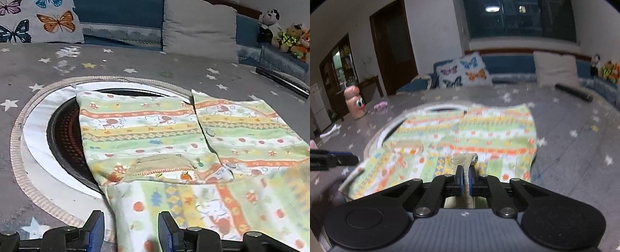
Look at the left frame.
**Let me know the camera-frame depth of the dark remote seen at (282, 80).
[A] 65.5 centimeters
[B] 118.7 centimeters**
A

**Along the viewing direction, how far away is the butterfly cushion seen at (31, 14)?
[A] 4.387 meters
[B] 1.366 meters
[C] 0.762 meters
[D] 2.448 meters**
B

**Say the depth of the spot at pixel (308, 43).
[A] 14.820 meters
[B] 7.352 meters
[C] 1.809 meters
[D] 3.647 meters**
C

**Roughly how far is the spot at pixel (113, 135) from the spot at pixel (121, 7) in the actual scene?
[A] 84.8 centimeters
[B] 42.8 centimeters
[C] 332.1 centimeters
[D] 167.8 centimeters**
D

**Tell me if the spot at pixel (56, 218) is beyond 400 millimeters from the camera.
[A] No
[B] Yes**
A

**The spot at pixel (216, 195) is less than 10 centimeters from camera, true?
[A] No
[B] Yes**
A

